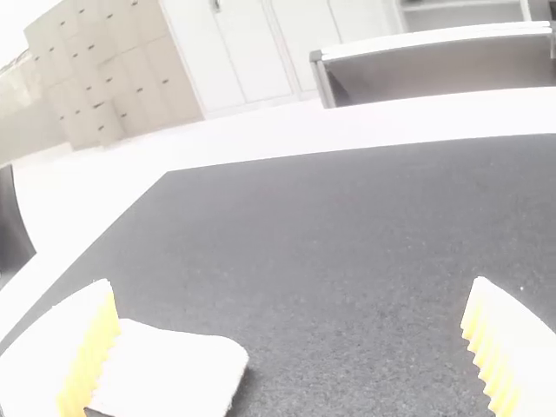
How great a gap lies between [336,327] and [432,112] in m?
0.574

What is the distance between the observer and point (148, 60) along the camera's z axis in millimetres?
4353

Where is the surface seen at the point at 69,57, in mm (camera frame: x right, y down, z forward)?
(-2437, -1818, 4668)

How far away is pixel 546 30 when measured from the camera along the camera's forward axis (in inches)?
41.87

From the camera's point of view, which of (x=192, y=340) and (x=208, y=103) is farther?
(x=208, y=103)

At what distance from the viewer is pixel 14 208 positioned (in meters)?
1.407

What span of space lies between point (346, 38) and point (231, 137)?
8.944 ft

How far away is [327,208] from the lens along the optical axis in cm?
68.4

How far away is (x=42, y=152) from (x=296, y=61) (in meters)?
3.877

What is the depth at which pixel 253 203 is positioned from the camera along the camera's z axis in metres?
0.775

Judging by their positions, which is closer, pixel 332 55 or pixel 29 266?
pixel 29 266

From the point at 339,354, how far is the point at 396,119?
593 millimetres

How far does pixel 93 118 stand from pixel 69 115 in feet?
1.403

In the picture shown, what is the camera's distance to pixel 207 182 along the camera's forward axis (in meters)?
0.914

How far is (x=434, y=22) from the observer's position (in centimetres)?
329.8

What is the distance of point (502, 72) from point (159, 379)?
1.215 meters

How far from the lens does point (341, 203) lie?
0.685 metres

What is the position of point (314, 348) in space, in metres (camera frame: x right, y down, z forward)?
(0.029, 0.129, 0.457)

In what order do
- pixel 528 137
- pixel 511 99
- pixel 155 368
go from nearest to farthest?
pixel 155 368
pixel 528 137
pixel 511 99

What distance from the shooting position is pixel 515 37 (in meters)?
1.110

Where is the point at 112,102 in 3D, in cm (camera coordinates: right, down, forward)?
(-187.3, -126.1, 481.6)

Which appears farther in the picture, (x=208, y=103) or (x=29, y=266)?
(x=208, y=103)

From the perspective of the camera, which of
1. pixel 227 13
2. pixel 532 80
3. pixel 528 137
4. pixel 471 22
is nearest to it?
pixel 528 137
